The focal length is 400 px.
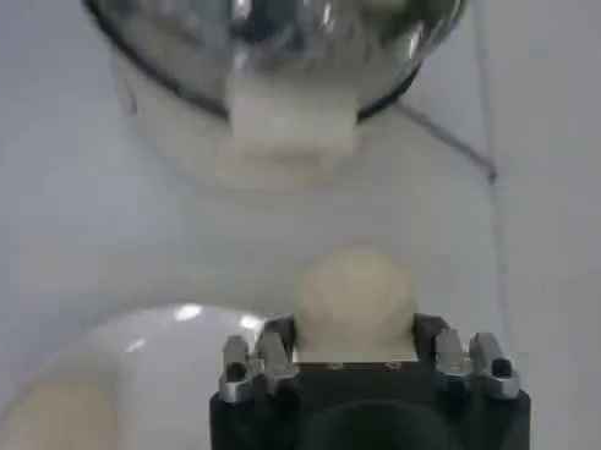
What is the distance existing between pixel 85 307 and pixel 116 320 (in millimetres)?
46

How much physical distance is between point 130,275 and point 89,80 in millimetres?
215

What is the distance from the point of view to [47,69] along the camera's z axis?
43.3 centimetres

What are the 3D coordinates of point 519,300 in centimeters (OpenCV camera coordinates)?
(26.2, 9.0, 45.2)

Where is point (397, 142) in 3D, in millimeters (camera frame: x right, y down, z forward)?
(125, -106, 504)

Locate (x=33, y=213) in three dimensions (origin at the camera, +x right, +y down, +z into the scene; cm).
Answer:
(-24.5, -1.1, 38.8)

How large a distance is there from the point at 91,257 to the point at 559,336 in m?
0.47

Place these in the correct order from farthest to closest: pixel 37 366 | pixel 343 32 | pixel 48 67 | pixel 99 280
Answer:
pixel 48 67, pixel 99 280, pixel 37 366, pixel 343 32

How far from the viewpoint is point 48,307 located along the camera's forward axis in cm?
36.7

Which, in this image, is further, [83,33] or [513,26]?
[513,26]

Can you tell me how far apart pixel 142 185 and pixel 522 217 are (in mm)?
434

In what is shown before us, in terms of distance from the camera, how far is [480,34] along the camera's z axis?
1.951 feet

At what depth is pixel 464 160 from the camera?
20.45 inches

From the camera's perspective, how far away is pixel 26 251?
1.236ft

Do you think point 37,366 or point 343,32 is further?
point 37,366

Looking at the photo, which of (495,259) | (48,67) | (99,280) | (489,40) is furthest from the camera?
(489,40)

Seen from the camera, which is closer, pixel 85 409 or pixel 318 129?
pixel 318 129

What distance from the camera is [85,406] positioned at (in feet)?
1.10

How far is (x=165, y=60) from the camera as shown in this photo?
10.32 inches

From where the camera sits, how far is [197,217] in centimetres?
41.9

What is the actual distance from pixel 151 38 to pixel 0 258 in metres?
0.25

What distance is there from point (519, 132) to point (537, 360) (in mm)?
281

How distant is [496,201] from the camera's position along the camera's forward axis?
509 mm
